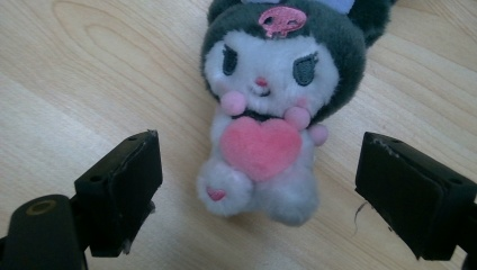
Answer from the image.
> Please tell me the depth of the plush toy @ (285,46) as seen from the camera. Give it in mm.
Looks like 92 mm.
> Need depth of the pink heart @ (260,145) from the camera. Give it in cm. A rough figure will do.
It's 9 cm away.
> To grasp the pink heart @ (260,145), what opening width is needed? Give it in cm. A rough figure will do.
Something like 3 cm.
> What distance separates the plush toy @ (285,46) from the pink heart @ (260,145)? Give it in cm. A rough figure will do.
My estimate is 4 cm.
